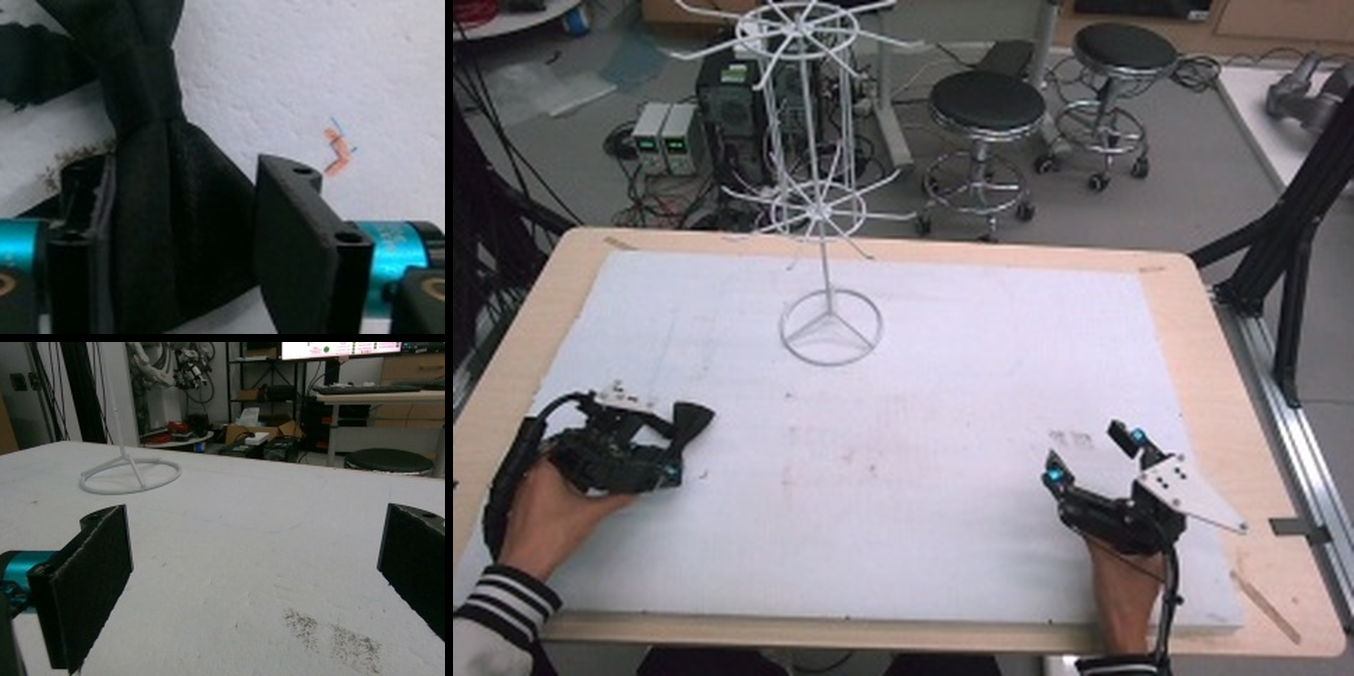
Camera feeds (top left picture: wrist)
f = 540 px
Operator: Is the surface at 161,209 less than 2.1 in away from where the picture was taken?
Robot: no
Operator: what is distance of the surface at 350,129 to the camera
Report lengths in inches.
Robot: 5.3 in
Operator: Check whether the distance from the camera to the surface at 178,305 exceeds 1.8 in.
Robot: yes
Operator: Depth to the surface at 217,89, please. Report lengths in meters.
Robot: 0.129 m
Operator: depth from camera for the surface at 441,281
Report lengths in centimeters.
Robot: 7.7 cm
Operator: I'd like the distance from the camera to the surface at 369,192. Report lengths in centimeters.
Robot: 13.1 cm
